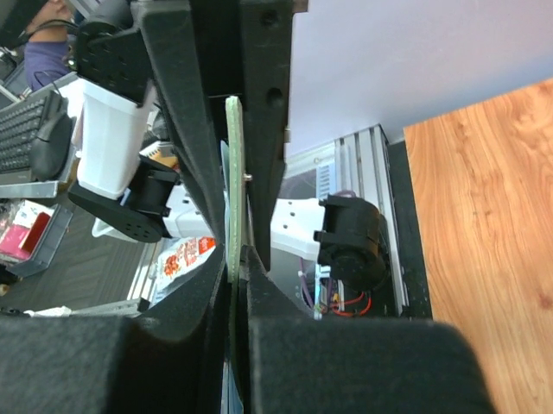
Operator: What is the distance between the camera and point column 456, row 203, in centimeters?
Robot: 53.7 centimeters
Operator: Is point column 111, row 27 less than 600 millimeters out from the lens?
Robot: yes
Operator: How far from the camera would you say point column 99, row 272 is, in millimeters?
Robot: 2507 millimeters
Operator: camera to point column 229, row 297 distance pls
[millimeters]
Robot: 106 millimeters
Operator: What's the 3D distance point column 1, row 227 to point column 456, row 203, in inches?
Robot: 142.5 inches
